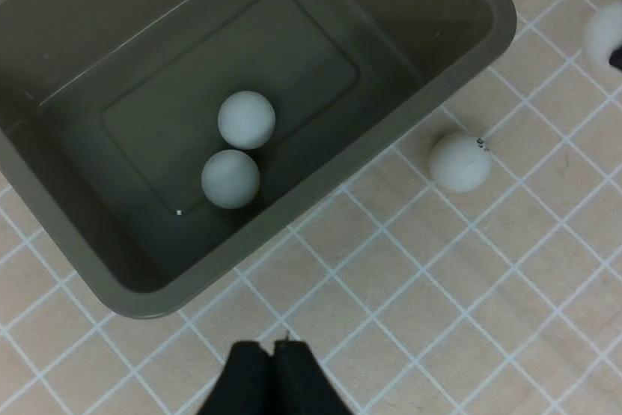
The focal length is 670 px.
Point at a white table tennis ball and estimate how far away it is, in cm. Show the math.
Position in the image: (247, 114)
Endpoints: (246, 91), (246, 149)
Size in pixels = 149 − 91 = 58 px
Physical size ≈ 3.8 cm
Distance from the camera = focal length × physical size / size in pixels = 670 × 3.8 / 58 = 43.9 cm
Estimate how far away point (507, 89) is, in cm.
50.5
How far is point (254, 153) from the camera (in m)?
0.476
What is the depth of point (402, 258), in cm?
46.7
